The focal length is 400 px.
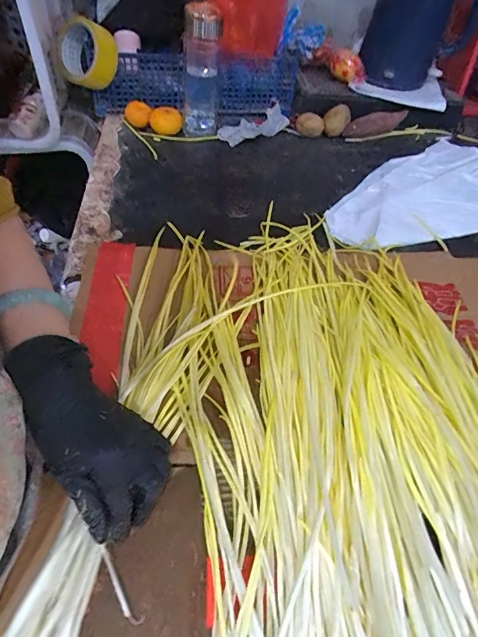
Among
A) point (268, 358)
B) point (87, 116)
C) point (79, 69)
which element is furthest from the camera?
point (87, 116)

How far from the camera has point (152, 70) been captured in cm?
72.9

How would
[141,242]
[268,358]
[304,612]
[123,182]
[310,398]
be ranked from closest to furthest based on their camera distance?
[304,612]
[310,398]
[268,358]
[141,242]
[123,182]

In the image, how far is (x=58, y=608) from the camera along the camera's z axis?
0.928 ft

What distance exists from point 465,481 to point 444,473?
17mm

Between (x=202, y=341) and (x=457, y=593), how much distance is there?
12.42 inches

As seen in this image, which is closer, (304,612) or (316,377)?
(304,612)

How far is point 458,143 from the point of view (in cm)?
82.0

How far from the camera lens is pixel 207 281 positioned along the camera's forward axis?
514 mm

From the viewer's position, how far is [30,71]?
669 mm

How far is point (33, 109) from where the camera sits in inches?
27.90

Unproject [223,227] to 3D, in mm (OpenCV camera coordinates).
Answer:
(-23, -134, 592)

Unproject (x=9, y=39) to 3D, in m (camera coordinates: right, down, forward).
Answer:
(-0.363, -0.441, 0.631)

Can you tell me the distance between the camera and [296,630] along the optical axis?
0.945ft

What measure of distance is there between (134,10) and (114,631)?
3.307ft

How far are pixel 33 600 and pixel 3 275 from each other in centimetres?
24.9

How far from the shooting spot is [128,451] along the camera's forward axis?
0.315 meters

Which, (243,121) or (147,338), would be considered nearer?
(147,338)

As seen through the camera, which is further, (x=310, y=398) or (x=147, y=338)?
(x=147, y=338)

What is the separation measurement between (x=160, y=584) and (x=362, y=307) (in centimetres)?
35.2

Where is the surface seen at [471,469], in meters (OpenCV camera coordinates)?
(0.211, 0.137, 0.362)

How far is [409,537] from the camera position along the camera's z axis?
0.334 meters

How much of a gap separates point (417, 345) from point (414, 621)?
0.254 m
